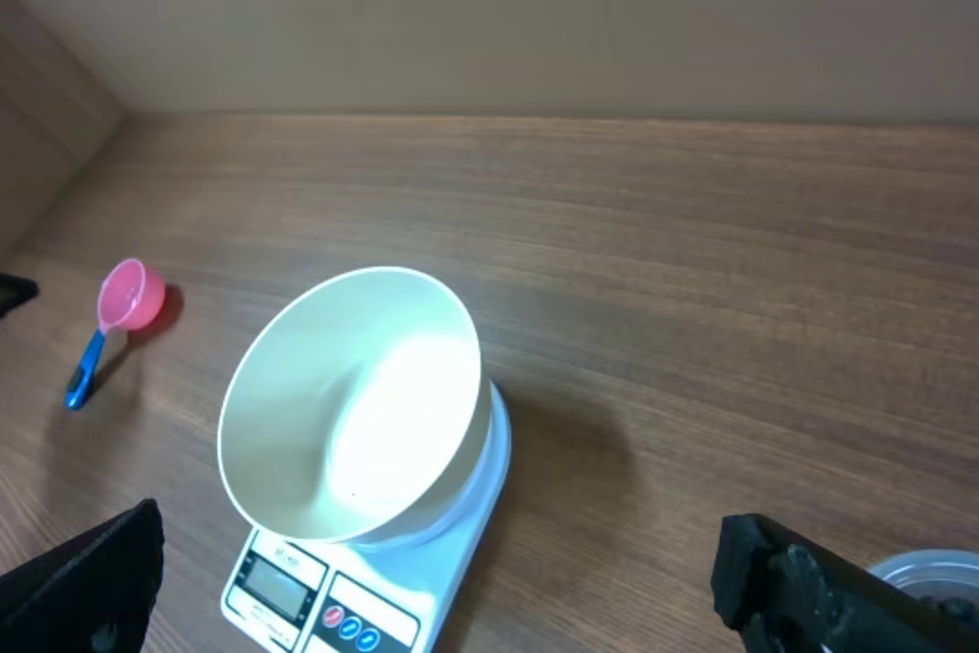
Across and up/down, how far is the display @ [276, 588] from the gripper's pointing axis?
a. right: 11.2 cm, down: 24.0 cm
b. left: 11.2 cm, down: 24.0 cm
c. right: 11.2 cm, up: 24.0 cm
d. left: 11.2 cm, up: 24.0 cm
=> b.
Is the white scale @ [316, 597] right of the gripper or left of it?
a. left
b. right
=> a.
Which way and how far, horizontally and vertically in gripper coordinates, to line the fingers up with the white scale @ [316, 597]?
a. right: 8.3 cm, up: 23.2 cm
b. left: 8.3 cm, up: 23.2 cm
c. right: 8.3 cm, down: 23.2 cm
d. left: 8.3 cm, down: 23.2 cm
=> d.
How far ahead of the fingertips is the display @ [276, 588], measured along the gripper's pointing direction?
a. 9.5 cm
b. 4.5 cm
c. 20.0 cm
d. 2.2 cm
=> c.
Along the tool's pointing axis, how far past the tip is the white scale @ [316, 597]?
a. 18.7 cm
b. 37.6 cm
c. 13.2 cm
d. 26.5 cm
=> a.
